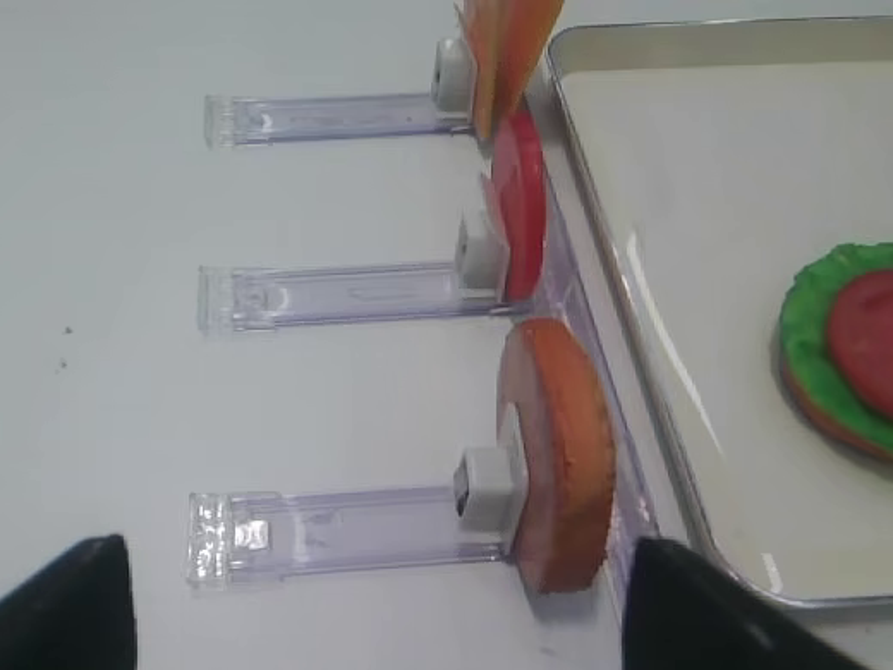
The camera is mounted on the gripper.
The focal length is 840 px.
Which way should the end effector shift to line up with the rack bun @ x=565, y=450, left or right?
Right.
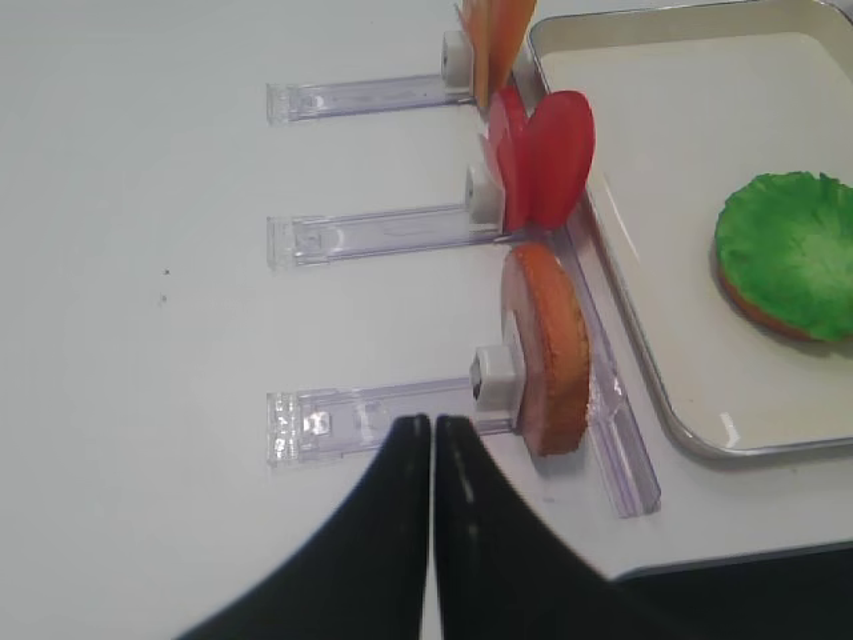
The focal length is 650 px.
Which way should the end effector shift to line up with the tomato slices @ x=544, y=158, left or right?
Right.
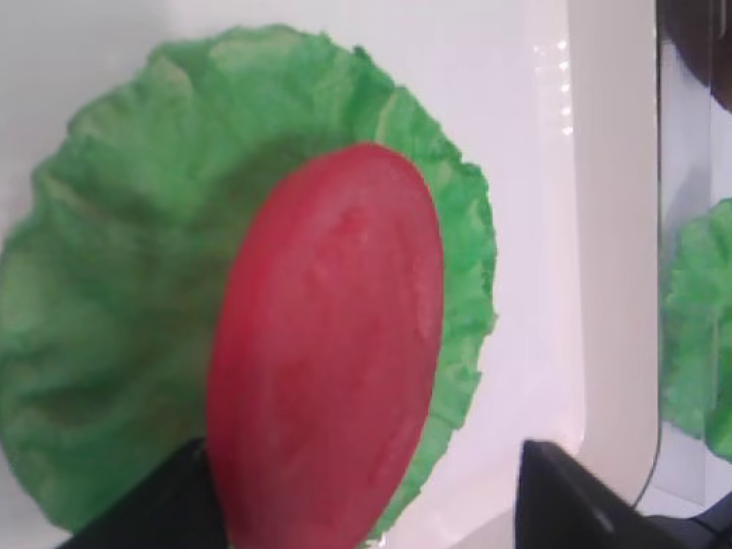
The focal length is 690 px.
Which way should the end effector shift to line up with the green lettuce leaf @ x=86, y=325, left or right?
Left.
